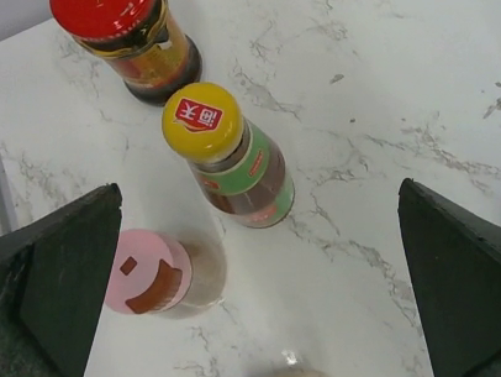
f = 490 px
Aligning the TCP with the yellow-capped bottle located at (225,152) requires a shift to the left.
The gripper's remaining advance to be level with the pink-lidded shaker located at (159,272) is 3 cm.
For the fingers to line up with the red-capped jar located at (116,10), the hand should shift 8 cm left.
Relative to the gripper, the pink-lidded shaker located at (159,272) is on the left.
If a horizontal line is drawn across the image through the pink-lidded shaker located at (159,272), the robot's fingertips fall above it.
